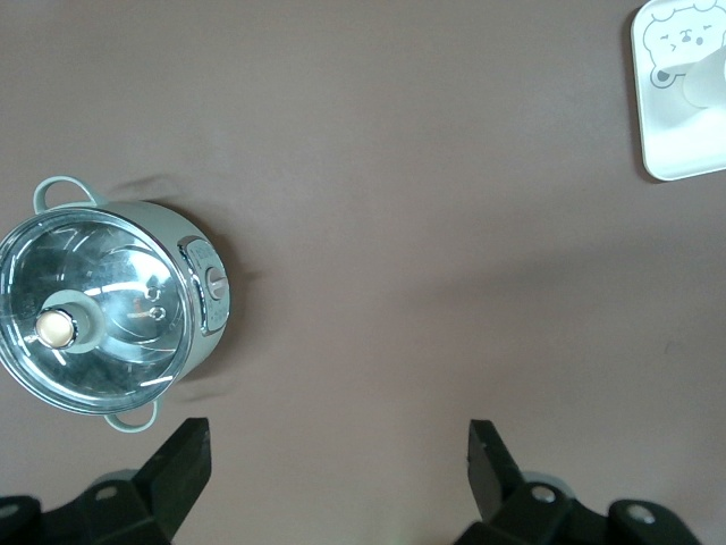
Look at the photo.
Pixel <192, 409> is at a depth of 65.6 cm.
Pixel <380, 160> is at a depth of 58.5 cm.
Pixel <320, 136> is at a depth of 58.2 cm.
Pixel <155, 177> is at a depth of 59.7 cm.
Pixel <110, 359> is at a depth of 56.8 cm.
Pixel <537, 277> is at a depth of 60.6 cm.
